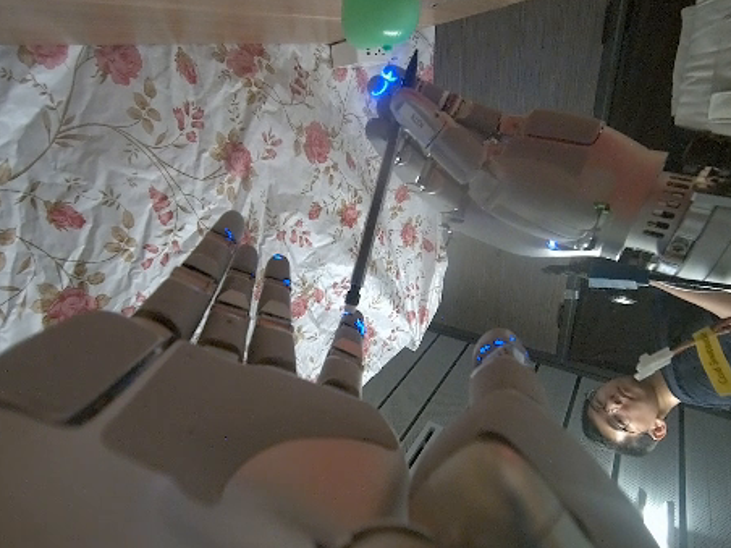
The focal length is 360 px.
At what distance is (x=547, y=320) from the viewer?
2.235 metres

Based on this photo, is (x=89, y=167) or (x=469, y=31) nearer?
(x=89, y=167)

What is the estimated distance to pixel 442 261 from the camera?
1.297 m

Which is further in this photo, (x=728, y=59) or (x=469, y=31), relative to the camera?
(x=469, y=31)

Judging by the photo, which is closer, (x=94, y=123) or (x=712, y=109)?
(x=94, y=123)

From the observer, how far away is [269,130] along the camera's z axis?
656 mm

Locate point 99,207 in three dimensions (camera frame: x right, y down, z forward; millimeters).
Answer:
(-371, -86, 455)

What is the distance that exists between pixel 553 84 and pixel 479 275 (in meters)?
0.978

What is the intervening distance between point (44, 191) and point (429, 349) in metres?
2.204

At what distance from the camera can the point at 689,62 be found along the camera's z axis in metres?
0.941

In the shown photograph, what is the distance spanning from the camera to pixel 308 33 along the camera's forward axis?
2.075 feet

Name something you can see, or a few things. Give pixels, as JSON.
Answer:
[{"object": "pencil", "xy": [376, 201]}, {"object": "person", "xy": [694, 375]}]

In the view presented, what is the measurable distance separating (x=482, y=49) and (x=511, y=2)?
1.194 meters

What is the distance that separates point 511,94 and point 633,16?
1.506 ft

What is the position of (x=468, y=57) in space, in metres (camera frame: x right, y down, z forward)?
(0.459, -0.934, 1.808)

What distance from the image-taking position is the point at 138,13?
35.5cm

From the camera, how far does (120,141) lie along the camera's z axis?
465 millimetres

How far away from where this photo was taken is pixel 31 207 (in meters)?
0.400
